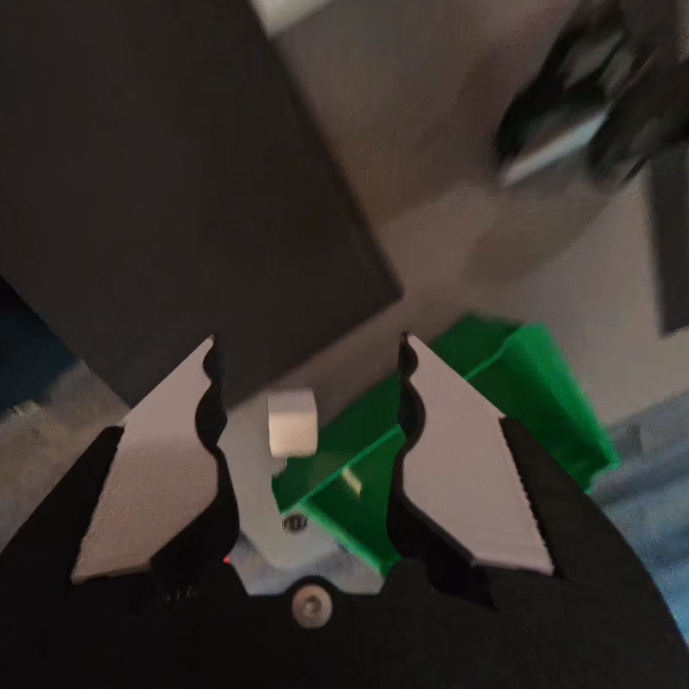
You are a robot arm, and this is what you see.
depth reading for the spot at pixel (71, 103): 26.9cm
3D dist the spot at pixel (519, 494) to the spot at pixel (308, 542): 47.9cm
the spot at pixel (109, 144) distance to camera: 28.2cm
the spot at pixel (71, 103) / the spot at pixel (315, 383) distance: 30.8cm
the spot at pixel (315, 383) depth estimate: 39.9cm
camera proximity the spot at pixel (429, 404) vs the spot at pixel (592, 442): The spot at pixel (429, 404)
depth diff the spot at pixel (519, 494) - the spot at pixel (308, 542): -40.3cm
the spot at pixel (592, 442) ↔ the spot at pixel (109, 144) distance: 52.1cm
